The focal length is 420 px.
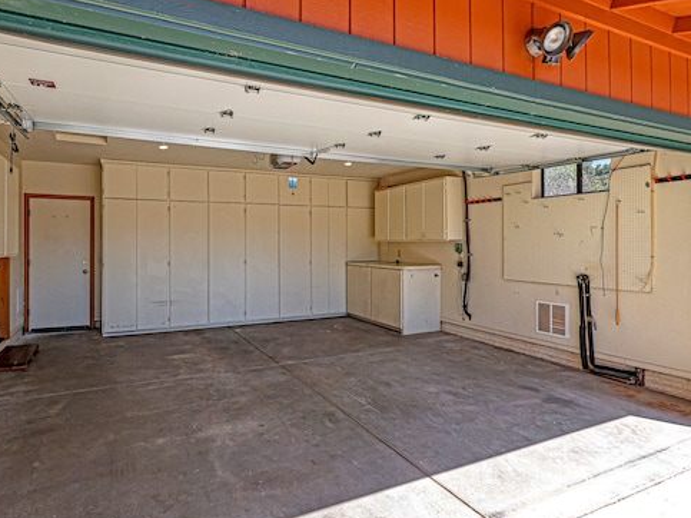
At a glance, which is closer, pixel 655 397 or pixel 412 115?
pixel 412 115

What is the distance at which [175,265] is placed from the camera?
633 cm

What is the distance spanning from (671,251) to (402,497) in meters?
3.56

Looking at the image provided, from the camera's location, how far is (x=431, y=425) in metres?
3.29

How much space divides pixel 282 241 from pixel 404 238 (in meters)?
2.07

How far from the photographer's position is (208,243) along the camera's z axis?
259 inches

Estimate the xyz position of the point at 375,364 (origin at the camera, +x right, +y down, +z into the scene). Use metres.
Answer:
(0.32, 1.20, 4.87)

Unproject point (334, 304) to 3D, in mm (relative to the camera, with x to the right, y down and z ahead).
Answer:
(-243, 822, 7719)

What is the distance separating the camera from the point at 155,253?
616cm

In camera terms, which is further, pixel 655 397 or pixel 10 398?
pixel 655 397

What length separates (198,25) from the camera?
115 cm

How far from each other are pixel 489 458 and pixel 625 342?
8.61ft

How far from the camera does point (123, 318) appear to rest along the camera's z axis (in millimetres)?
5914

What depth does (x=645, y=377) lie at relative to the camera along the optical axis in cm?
446

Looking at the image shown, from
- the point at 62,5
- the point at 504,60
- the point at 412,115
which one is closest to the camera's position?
the point at 62,5

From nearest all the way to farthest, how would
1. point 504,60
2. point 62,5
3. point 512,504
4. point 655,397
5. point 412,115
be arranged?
point 62,5 < point 504,60 < point 512,504 < point 412,115 < point 655,397

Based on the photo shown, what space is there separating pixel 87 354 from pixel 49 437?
2.35 metres

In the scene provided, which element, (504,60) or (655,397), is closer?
(504,60)

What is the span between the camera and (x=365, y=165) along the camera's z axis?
6293 mm

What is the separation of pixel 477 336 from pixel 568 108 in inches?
180

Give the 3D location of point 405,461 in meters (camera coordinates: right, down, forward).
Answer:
(0.36, 1.28, 2.73)

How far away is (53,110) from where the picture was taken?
9.00 ft

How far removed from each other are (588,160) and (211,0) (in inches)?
186
